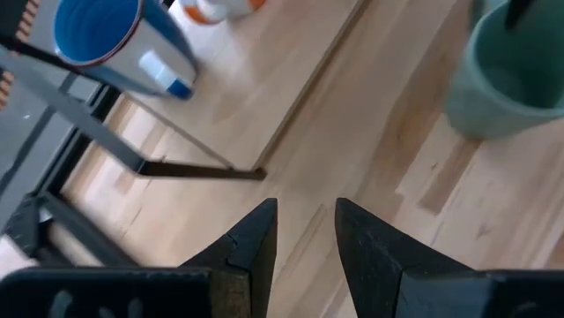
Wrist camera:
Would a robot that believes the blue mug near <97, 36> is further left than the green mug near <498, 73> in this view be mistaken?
no

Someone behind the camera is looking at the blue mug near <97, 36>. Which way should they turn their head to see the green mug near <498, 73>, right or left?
right

